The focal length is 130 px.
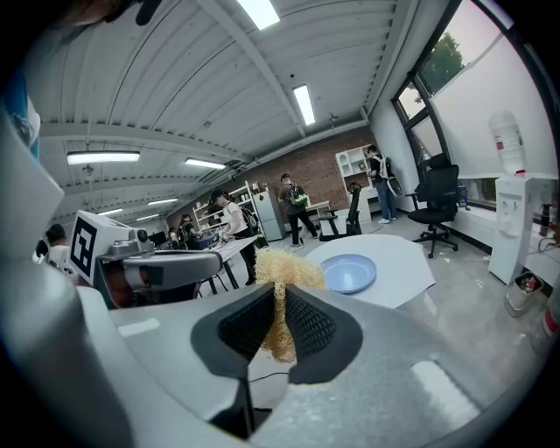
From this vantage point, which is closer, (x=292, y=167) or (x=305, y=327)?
(x=305, y=327)

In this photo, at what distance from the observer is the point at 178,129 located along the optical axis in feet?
5.647

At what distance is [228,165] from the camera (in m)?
3.912

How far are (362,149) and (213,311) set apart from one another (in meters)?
3.948

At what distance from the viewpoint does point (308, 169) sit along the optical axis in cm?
356.4

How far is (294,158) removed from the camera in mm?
3628

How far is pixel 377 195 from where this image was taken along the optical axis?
276.9 centimetres

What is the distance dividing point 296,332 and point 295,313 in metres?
0.016

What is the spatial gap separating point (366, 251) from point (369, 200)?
3.142 m

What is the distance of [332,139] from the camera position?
10.268ft

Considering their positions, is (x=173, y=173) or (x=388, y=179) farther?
(x=173, y=173)

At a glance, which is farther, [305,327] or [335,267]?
[335,267]

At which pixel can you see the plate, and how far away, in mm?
[349,272], 482 mm

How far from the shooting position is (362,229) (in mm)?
2493

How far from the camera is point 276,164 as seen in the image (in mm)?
3842

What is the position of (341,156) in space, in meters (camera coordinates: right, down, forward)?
(1.590, -1.645, 3.015)

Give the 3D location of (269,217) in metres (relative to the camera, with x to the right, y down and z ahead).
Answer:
(-0.303, -0.085, 3.788)

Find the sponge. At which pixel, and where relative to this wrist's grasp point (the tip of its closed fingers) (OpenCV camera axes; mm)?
[280, 274], offset (8, -5, 6)

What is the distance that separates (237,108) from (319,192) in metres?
2.797
